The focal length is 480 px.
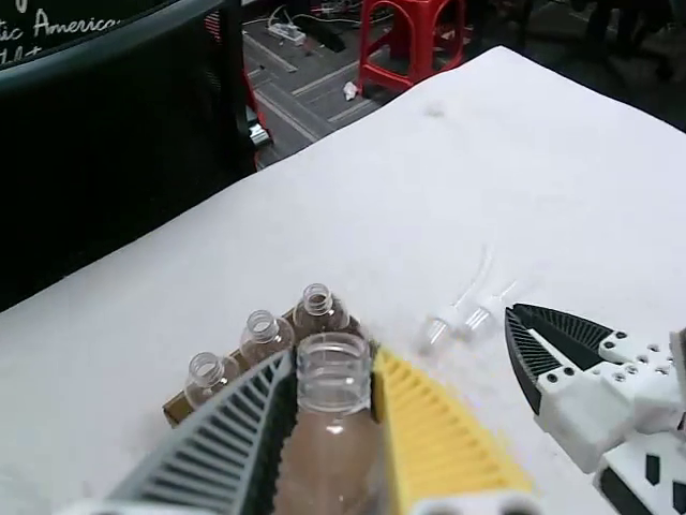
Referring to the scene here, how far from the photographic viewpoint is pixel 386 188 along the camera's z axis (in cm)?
56.7

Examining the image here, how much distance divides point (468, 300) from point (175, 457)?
412 millimetres

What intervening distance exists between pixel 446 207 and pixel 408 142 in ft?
0.387

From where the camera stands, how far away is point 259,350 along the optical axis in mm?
349

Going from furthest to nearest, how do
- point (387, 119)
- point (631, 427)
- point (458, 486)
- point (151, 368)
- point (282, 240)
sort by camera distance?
point (387, 119) → point (282, 240) → point (151, 368) → point (631, 427) → point (458, 486)

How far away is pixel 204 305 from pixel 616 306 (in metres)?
0.398

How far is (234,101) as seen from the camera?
70.9 centimetres

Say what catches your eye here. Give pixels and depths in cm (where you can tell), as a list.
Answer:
- red stool (413, 37): 158.6 cm
- clear bottle (330, 430)

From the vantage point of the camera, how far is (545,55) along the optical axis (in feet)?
6.122

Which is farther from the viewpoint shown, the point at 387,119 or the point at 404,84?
the point at 404,84

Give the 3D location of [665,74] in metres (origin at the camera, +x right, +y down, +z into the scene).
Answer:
(1.164, -0.661, 1.745)

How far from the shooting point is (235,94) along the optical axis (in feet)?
2.304

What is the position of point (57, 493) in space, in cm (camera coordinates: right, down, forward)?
(-22.7, 18.6, 38.3)

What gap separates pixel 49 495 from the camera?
0.382 m

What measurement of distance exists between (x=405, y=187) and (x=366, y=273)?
13.1 centimetres

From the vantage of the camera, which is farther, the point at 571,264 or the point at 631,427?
the point at 571,264

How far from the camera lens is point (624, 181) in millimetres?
557

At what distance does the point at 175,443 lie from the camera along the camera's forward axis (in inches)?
3.45
